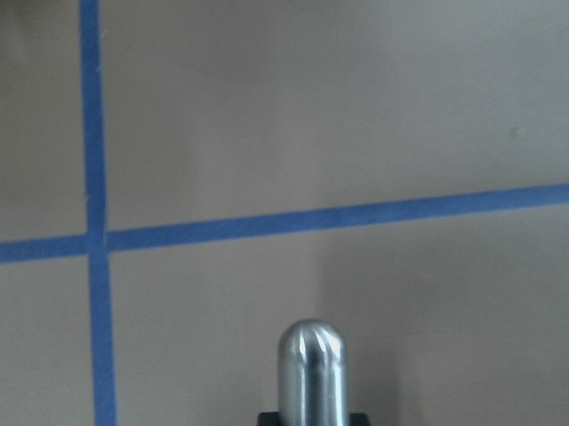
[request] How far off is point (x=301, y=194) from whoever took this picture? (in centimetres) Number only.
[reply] 20.1
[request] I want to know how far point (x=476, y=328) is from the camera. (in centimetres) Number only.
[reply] 19.6
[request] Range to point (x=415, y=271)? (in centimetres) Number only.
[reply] 19.9
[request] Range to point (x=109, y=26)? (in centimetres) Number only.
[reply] 20.7
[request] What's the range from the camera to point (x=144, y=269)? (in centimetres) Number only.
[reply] 19.5
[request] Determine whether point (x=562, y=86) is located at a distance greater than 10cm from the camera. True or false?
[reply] true
